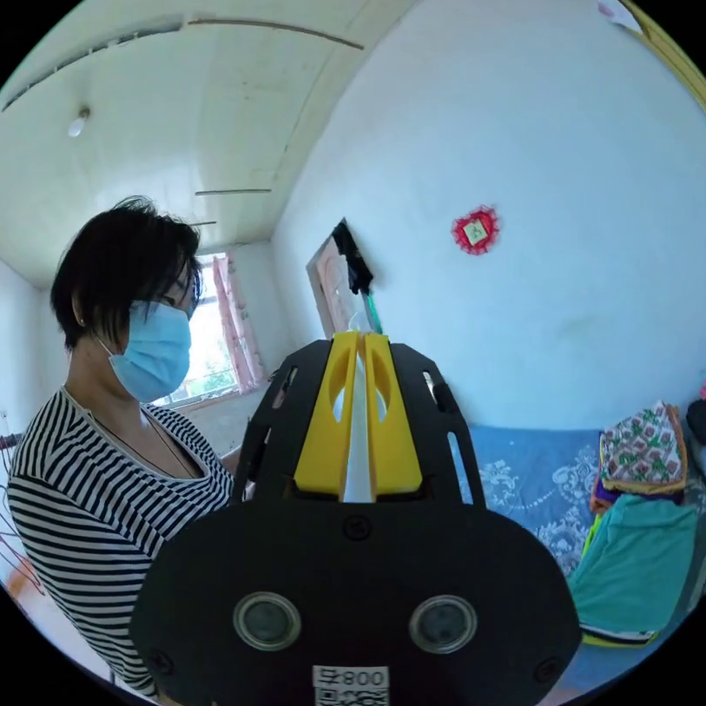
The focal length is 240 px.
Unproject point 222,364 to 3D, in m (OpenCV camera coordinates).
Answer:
(-2.155, 0.204, 3.692)

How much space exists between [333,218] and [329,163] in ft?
1.999

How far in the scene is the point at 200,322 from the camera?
3559mm

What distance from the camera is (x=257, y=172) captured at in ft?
7.227

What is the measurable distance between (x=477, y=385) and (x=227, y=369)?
366.8 centimetres

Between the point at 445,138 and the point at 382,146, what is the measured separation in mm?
595

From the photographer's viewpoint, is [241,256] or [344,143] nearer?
[344,143]

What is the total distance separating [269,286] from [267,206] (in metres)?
1.408

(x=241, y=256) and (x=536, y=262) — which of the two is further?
(x=241, y=256)

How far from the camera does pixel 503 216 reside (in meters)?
1.022

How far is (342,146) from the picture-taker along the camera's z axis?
1.801 metres

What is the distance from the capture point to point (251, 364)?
147.30 inches

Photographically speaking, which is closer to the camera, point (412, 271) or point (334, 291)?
point (412, 271)

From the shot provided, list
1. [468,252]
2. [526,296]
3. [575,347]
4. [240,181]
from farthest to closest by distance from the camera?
1. [240,181]
2. [468,252]
3. [526,296]
4. [575,347]

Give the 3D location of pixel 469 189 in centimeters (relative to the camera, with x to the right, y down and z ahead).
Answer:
(67.8, -94.2, 111.6)

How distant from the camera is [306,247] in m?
2.937

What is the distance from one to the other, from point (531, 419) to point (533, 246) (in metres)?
0.978

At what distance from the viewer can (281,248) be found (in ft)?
11.870

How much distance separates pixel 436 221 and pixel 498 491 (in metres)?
1.561

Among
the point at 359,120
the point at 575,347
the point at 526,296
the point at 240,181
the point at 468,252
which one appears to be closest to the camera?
the point at 575,347

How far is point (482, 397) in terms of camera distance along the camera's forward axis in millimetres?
1457

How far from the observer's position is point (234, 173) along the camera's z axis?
2.063 m

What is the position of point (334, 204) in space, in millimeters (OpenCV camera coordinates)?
(-194, -1507, 2188)
